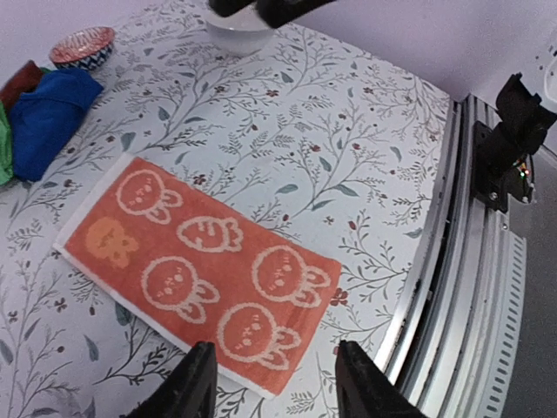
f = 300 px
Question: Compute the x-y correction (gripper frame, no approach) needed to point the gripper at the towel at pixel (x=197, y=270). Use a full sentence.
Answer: In the gripper's own frame, pointing the fingers straight at the towel at pixel (x=197, y=270) calls for a shift of 6.7 cm to the left and 6.8 cm down.

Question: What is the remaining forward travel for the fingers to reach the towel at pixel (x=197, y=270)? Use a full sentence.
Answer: For the fingertips to be even with the towel at pixel (x=197, y=270), the arm must advance 13.4 cm.

